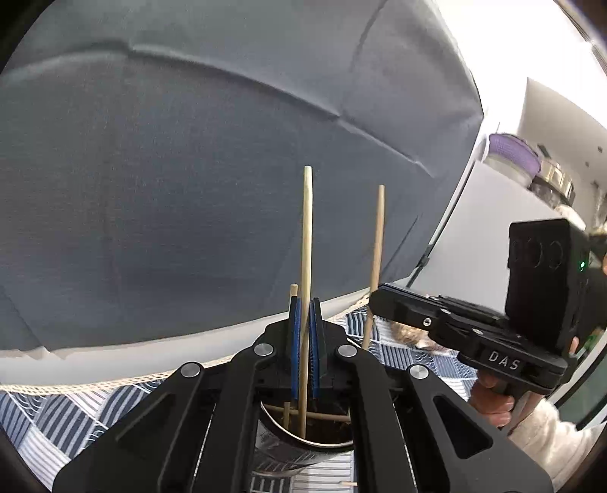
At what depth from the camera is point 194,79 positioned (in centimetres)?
12.0

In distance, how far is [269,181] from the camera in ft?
0.714

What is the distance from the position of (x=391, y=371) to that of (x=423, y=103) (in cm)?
37.5

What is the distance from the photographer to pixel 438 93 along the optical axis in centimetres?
28.6

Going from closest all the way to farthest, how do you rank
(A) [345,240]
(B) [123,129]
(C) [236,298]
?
(B) [123,129]
(C) [236,298]
(A) [345,240]

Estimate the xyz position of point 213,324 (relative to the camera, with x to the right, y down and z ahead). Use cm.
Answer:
(-12.1, 10.5, 28.9)

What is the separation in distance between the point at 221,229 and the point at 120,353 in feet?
0.710

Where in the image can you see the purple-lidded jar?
(511, 155)

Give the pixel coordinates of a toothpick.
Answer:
(347, 484)

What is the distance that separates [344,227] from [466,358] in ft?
0.825

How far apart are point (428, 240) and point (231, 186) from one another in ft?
2.127

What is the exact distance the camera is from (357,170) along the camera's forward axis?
0.925 feet

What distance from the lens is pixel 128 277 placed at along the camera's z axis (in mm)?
176

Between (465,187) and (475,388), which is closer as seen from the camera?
(475,388)

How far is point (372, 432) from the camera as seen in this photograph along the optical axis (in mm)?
40

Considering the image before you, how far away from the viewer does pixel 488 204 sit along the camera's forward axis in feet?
1.889

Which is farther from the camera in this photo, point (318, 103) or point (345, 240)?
point (345, 240)

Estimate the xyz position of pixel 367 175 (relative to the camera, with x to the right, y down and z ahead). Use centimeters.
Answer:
(8.8, -9.8, 30.0)

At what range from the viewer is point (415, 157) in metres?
0.349
